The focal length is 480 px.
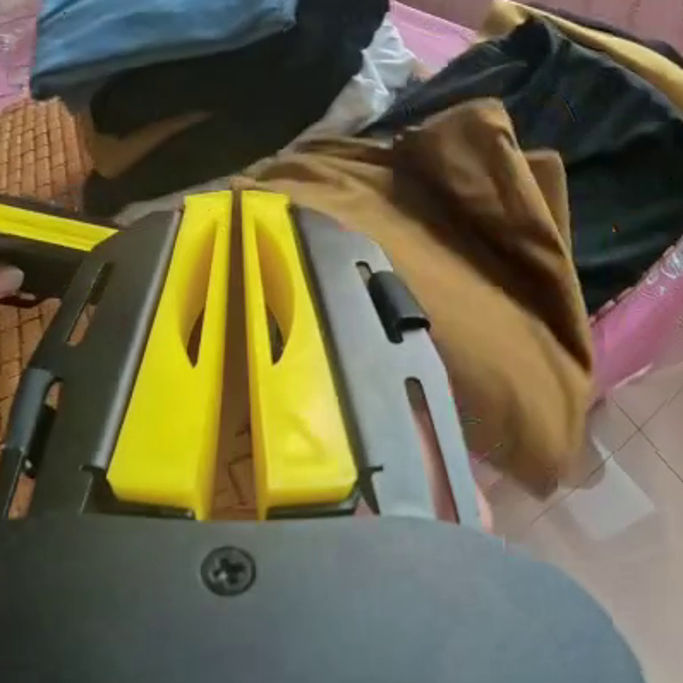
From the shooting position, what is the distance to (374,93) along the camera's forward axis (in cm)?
38.4

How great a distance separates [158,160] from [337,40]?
0.188 meters

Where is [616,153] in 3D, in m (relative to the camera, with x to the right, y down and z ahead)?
(0.201, -0.115, 0.303)

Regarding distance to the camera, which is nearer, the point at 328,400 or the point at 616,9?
the point at 328,400

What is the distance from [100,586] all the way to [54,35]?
0.365m

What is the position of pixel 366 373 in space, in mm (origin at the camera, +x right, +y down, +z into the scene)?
(4, 5, 79)

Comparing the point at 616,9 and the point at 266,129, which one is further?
the point at 616,9

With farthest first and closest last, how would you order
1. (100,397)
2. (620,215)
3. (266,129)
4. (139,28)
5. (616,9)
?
1. (616,9)
2. (266,129)
3. (620,215)
4. (139,28)
5. (100,397)

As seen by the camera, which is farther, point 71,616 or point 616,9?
point 616,9

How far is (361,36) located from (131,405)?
1.240 ft

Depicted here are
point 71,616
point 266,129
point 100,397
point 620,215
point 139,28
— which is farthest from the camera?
point 266,129

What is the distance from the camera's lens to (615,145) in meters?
0.301

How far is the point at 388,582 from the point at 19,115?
2.930 feet

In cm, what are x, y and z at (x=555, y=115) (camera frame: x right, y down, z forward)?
(16.4, -15.0, 31.6)

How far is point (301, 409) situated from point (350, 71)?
377mm

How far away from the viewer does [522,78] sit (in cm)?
33.0

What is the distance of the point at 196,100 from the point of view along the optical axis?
0.324m

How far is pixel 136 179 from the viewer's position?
393 mm

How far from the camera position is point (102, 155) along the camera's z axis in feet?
1.202

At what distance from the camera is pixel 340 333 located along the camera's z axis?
0.083 m

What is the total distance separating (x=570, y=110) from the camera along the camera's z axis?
0.312 metres

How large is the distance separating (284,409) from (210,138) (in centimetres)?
36.2

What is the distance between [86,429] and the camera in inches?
2.54
